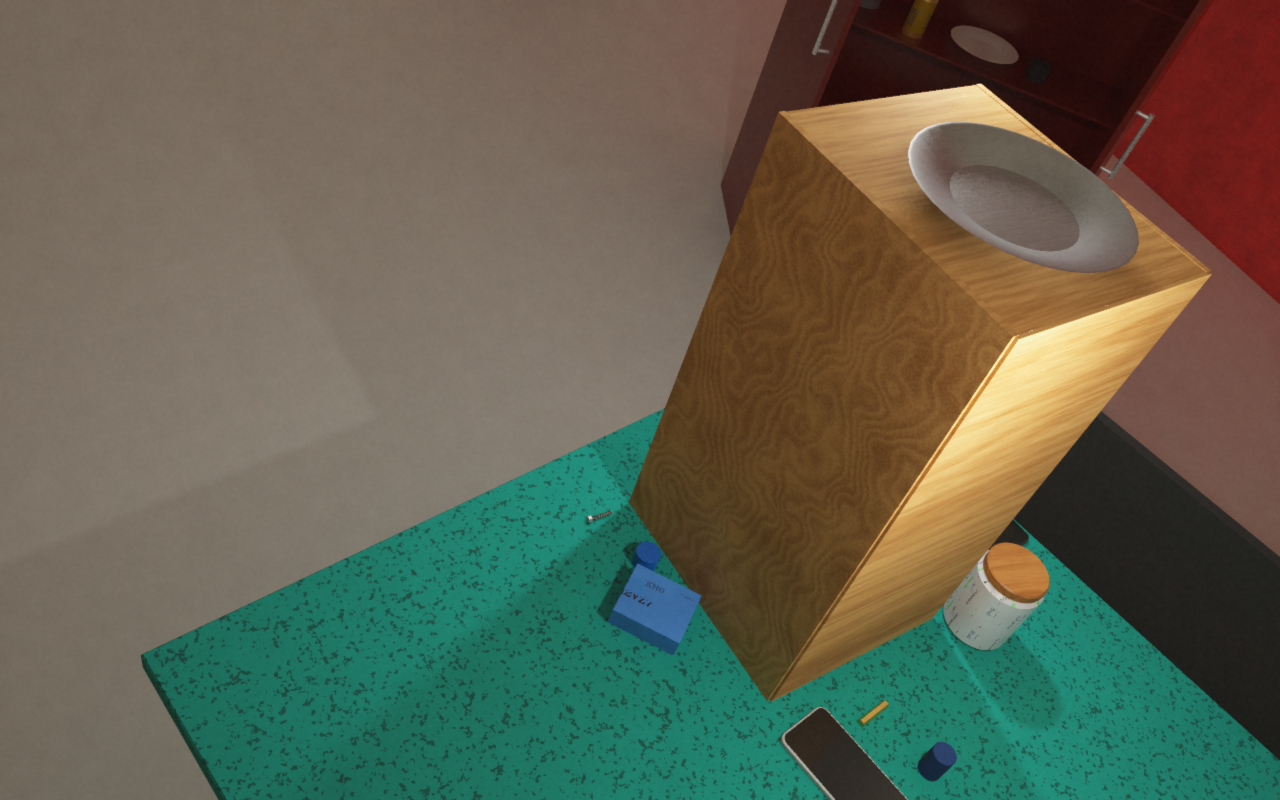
Measured from the camera, the box located at column 654, row 609 is 124 centimetres away.
The cylinder located at column 937, row 761 is at a depth of 118 centimetres.
The scene depth at the jar located at column 997, row 596 is 128 centimetres.
